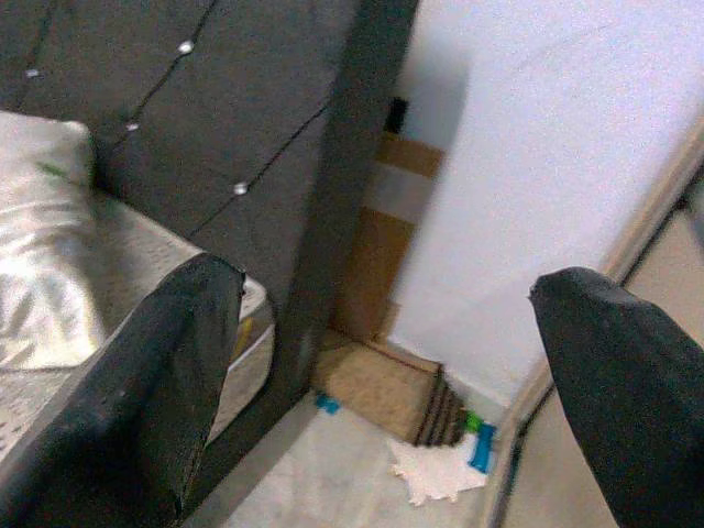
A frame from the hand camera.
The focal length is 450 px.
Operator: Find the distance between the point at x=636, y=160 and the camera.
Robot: approximately 0.776 metres
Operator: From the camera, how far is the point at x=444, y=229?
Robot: approximately 0.969 metres
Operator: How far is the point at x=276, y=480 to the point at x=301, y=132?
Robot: approximately 0.633 metres
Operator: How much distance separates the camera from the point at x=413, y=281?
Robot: approximately 1.056 metres
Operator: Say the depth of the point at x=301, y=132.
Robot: approximately 0.626 metres
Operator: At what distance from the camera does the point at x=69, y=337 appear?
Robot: approximately 0.509 metres
